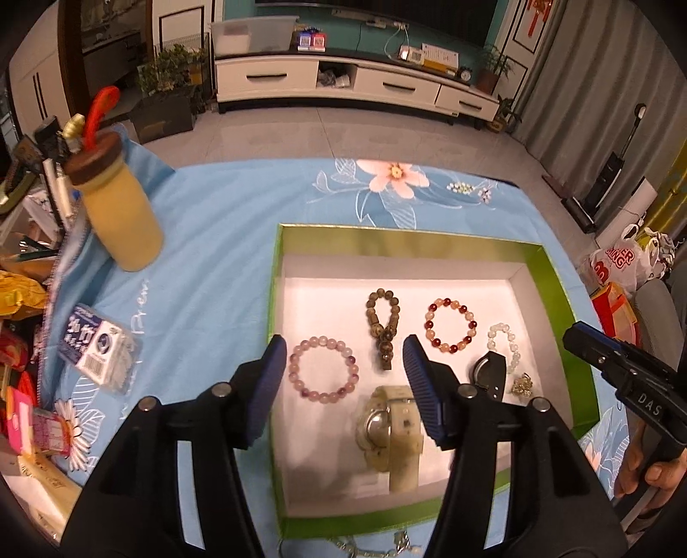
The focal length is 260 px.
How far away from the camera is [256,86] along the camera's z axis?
3.944 ft

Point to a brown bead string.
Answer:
[383,329]

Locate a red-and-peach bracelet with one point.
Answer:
(451, 326)

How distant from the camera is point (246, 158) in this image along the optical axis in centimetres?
107.7

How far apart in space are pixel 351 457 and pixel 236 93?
1.709m

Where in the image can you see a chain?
(369,553)

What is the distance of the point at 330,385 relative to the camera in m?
0.196

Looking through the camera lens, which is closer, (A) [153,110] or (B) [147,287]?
(B) [147,287]

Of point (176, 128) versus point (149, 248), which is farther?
point (176, 128)

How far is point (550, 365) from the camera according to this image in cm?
20.5

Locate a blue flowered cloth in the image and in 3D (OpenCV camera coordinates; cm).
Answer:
(215,241), at (-13.5, -3.3, 25.5)

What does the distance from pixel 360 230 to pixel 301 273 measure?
0.073 metres

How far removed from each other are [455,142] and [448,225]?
5.231 feet

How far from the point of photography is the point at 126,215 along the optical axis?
0.588 feet

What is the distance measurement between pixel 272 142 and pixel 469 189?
109.4cm

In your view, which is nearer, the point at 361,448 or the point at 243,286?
the point at 361,448

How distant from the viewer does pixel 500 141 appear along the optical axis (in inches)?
70.94

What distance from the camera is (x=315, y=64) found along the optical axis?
3.808 ft

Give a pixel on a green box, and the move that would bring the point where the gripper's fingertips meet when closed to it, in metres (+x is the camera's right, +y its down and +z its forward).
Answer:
(558, 301), offset (0.223, -0.005, 0.073)

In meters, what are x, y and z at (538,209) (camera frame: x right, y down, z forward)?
(1.220, -0.392, 1.284)

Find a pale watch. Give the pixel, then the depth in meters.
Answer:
[393, 434], 0.131 meters

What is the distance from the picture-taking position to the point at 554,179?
159.9 centimetres

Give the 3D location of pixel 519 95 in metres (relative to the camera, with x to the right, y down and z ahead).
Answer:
(1.658, -1.656, 1.638)
